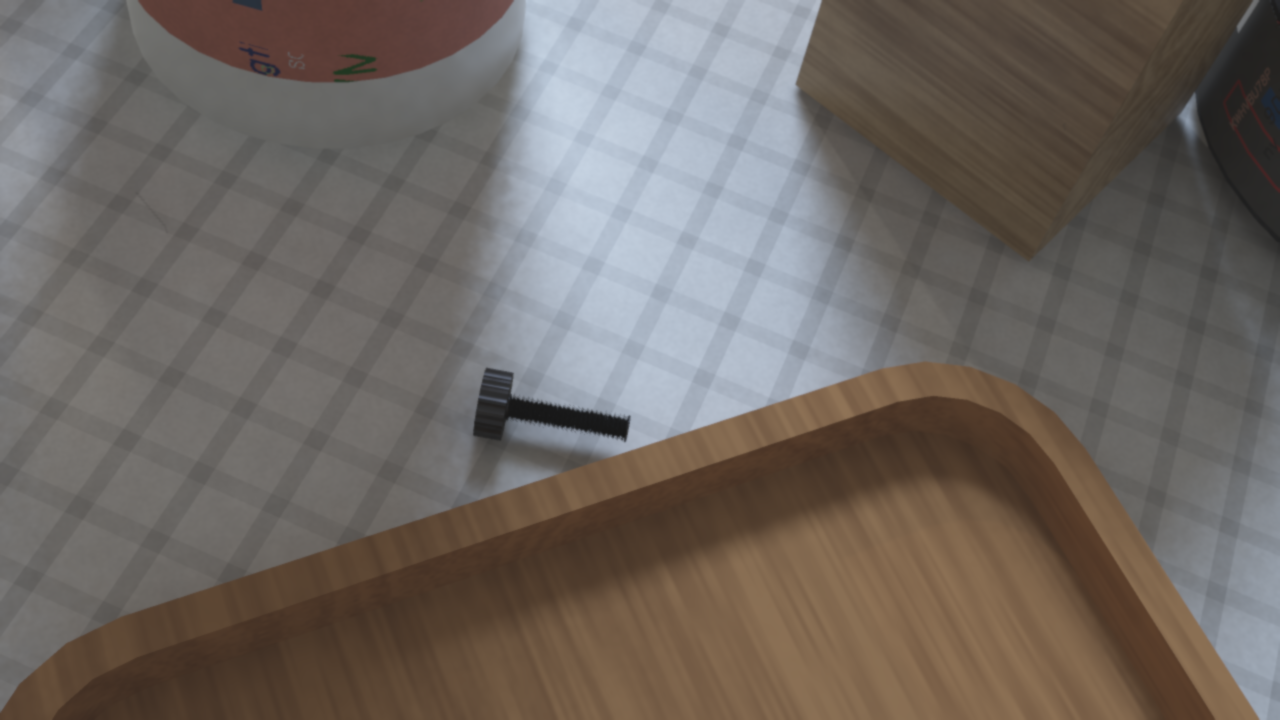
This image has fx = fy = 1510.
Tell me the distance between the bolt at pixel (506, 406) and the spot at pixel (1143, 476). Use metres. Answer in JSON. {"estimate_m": 0.094}
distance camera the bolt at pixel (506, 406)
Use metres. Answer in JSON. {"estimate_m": 0.206}
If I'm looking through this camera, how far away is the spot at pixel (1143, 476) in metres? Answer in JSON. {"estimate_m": 0.221}
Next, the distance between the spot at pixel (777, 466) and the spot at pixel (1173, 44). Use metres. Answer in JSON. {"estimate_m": 0.080}
